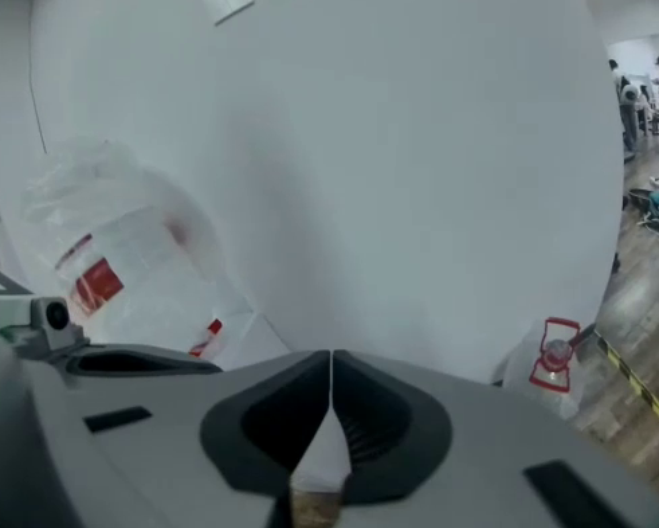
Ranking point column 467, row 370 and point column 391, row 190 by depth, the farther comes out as point column 467, row 370.
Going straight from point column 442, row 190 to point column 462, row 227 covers 9.5 centimetres.
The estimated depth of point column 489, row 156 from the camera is 30.1 centimetres.
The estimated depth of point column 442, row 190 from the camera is 34.1 centimetres.
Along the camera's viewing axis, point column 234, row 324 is 46.3 centimetres out.
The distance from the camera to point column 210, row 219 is 38.8 centimetres.
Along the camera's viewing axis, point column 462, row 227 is 37.2 centimetres out.
